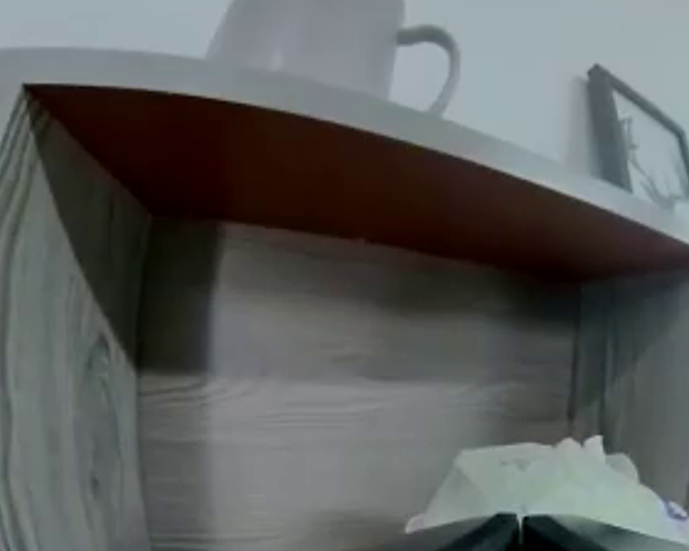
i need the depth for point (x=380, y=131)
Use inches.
4.2 in
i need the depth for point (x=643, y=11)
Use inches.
12.9 in
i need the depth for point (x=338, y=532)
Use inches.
8.3 in
